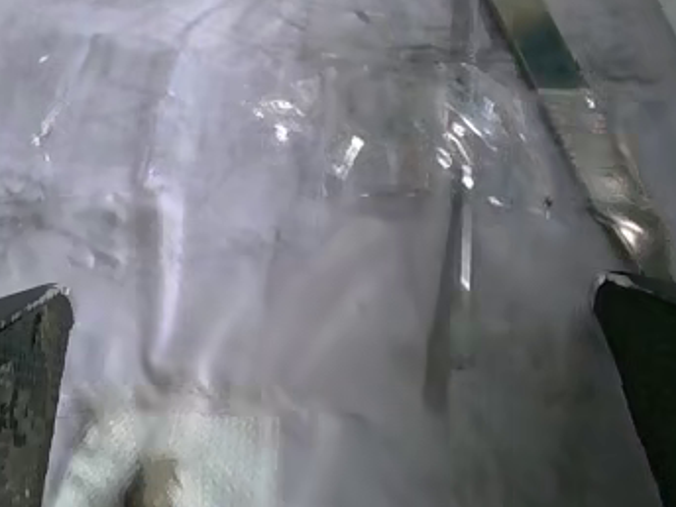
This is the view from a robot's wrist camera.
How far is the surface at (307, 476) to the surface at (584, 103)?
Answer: 0.088 m
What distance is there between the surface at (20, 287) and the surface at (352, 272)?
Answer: About 0.049 m apart.
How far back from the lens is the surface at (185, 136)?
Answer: About 0.131 m.
